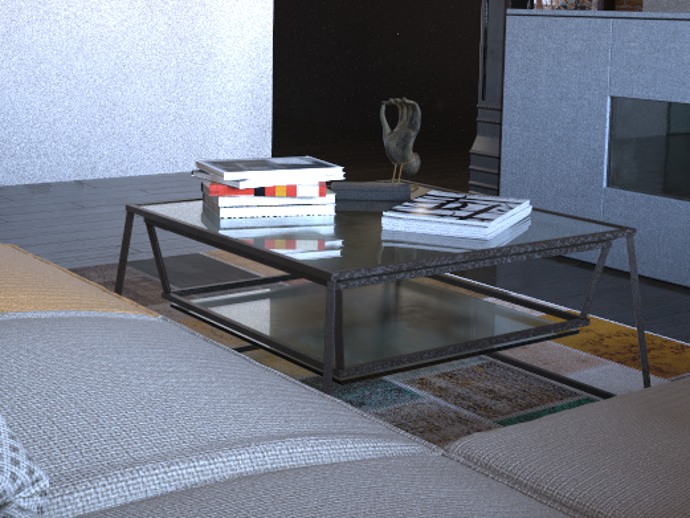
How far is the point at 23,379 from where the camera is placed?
4.34ft

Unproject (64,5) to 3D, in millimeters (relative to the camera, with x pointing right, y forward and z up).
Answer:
(-1284, 5312, 1156)

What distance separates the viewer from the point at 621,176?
3.76 metres

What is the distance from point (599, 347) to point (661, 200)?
0.85 metres

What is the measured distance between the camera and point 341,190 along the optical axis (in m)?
2.65

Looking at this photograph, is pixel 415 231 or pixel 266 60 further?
pixel 266 60

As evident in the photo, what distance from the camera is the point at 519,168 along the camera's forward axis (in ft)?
13.5

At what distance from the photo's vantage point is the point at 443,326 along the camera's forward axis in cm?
242

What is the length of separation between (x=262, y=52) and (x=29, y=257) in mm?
3919

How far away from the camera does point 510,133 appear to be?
4126mm

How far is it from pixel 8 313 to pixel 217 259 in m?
2.21

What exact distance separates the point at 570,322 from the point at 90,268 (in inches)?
71.9

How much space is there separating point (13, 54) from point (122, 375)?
4.18m

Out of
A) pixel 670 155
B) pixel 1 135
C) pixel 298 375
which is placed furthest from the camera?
pixel 1 135

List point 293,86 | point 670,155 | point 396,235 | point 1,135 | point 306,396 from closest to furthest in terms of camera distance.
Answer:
point 306,396
point 396,235
point 670,155
point 1,135
point 293,86

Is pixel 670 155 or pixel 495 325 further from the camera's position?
pixel 670 155

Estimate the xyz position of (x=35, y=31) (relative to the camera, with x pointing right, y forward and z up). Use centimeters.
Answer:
(-140, 526, 103)

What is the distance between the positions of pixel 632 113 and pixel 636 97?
2.5 inches

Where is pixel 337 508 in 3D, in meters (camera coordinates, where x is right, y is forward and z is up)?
(-0.01, 1.05, -0.22)

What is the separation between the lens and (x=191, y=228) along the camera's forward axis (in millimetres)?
2300

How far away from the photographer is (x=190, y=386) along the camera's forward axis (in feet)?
4.47

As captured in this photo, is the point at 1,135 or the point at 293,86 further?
the point at 293,86

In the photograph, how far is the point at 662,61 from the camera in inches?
140
